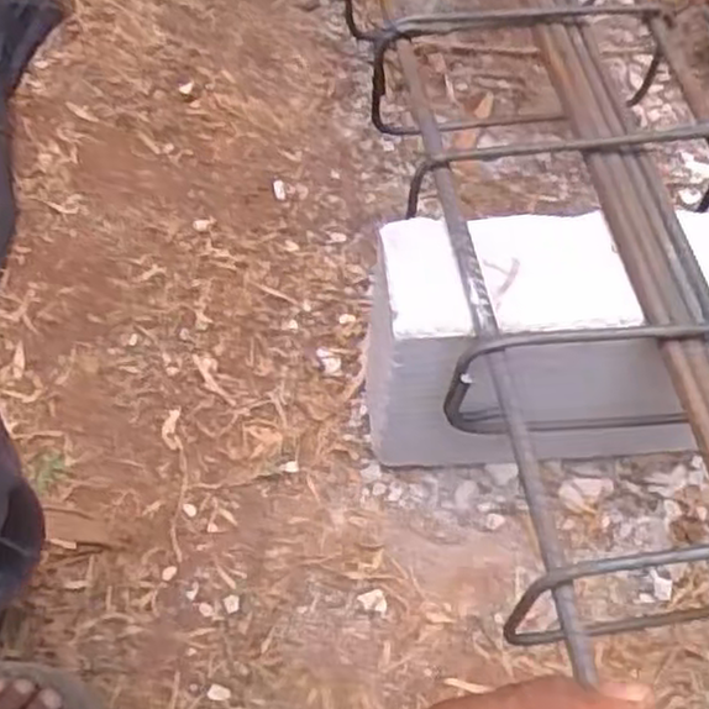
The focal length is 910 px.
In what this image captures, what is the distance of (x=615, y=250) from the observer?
24.74 inches

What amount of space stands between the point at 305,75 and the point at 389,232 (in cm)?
44.2

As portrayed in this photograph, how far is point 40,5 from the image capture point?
1024 mm

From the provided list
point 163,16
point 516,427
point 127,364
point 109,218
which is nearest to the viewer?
point 516,427

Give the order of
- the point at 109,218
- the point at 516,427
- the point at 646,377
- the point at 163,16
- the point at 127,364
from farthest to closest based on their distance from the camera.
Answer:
the point at 163,16 > the point at 109,218 > the point at 127,364 > the point at 646,377 > the point at 516,427

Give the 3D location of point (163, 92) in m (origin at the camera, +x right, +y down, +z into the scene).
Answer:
(-0.204, -0.281, 0.981)

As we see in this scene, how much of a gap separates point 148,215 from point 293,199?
0.143 meters

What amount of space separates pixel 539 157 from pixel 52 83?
0.519 meters

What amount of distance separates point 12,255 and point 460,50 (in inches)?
21.13

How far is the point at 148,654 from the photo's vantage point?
67.3cm

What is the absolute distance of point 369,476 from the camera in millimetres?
755

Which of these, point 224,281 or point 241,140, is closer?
point 224,281

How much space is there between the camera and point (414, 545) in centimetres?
72.5

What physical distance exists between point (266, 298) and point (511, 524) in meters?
0.306

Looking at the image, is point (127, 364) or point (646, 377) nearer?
point (646, 377)

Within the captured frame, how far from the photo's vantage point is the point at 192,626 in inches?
26.96

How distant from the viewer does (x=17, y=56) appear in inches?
38.63

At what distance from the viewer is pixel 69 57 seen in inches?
39.31

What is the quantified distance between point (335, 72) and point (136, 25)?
231mm

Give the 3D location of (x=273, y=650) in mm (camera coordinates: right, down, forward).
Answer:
(-61, 224, 678)

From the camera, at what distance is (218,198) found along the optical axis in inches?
35.97

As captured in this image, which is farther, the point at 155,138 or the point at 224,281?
the point at 155,138

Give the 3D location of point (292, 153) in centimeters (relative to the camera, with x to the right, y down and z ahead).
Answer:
(-6.5, -20.8, 95.0)
